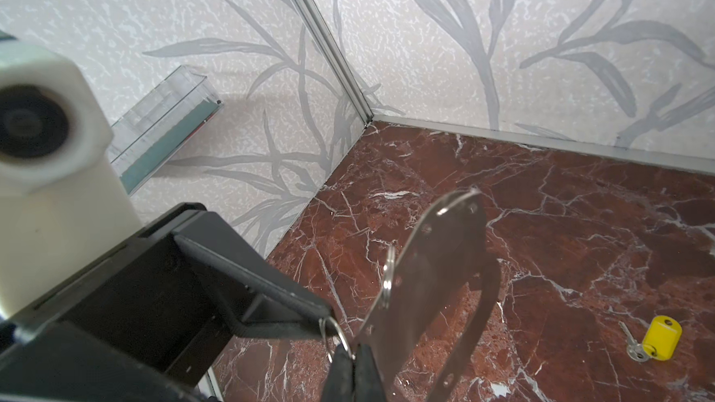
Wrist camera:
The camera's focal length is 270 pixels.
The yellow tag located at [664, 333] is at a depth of 11.9 in.
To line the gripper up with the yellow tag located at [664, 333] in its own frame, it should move 13.8 in right and 6.7 in down.
